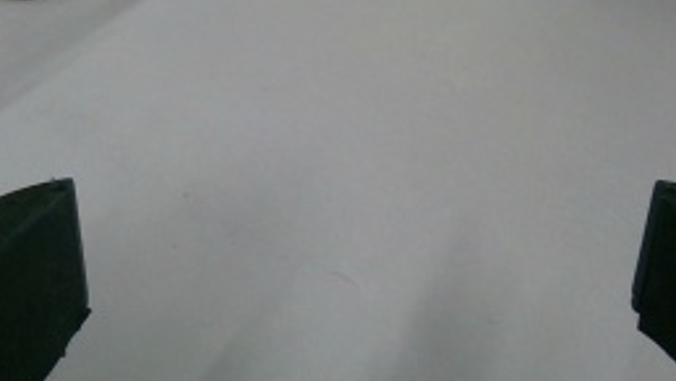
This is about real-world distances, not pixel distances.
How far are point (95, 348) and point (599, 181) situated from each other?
0.527ft

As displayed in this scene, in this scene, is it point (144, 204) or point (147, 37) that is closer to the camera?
point (144, 204)

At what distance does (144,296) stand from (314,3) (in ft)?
0.461

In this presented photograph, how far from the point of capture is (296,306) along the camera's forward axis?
0.145 metres

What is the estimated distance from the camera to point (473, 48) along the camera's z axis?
0.227m

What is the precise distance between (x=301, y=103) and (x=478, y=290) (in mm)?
83

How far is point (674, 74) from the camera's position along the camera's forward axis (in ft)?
0.784

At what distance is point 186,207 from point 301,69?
0.235ft

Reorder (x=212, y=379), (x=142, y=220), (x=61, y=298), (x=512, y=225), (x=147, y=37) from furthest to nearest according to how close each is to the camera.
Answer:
(x=147, y=37) → (x=512, y=225) → (x=142, y=220) → (x=212, y=379) → (x=61, y=298)

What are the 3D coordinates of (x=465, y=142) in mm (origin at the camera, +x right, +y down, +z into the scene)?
(43, -16, 192)

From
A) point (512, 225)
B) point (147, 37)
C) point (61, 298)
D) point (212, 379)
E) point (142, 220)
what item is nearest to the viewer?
point (61, 298)

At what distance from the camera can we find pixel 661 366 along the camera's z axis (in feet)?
0.504

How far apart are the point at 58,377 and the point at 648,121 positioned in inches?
8.33

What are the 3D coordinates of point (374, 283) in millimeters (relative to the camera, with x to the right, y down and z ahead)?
(9, 24, 153)

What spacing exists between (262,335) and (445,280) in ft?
0.171

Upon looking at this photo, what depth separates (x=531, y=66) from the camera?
226 millimetres

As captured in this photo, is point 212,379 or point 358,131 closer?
point 212,379

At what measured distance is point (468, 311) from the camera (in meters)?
0.153

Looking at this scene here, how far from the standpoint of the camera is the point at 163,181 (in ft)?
0.527

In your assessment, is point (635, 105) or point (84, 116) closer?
point (84, 116)

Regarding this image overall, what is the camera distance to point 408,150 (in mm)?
186

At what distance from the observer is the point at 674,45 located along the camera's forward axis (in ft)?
0.832

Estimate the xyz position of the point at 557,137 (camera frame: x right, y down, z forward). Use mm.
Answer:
(77, -19, 202)
